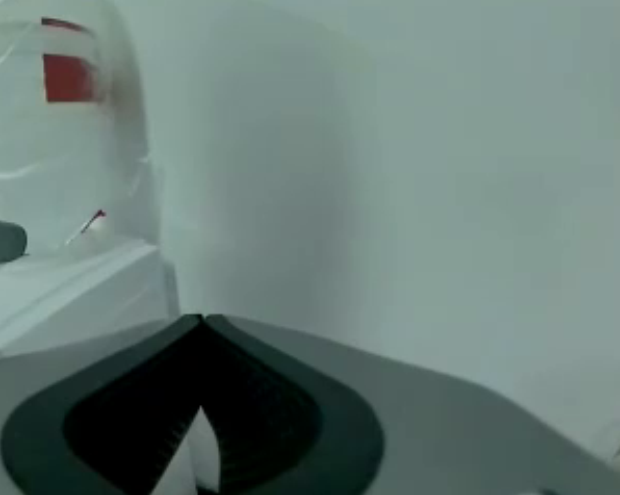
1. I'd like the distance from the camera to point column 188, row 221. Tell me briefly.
Its depth is about 45.9 cm.
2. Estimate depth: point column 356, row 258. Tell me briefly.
That's 45.7 cm.
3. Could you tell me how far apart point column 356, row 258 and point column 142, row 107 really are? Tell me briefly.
About 39.0 cm, straight-line.
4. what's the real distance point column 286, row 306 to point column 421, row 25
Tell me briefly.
~43.1 cm
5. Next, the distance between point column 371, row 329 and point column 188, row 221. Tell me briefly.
Looks like 32.3 cm.
